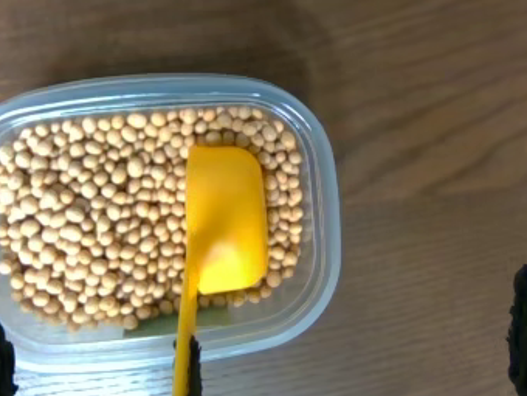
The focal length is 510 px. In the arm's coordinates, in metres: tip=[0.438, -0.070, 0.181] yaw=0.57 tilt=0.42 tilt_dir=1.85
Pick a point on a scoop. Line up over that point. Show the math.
Scoop: at (223, 190)
Spot straight below the gripper: (208, 233)
Error right in the image ~ 0.007 m
Error up in the image ~ 0.018 m
Image right, in the arm's axes = (cos(yaw), sin(yaw)) = (cos(0.57), sin(0.57)) = (0.842, 0.540)
Image up, in the arm's axes = (-sin(yaw), cos(yaw)) = (-0.540, 0.842)
Move = error right * image right + error up * image up = 0.007 * (0.842, 0.540) + 0.018 * (-0.540, 0.842) = (-0.004, 0.019) m
Target = tip + move = (0.438, -0.070) + (-0.004, 0.019) = (0.434, -0.051) m
Length of the move = sqrt((-0.004)**2 + 0.019**2) = 0.019 m
Lined up before the move (within 0.02 m)? 0.019 < 0.02, so yes
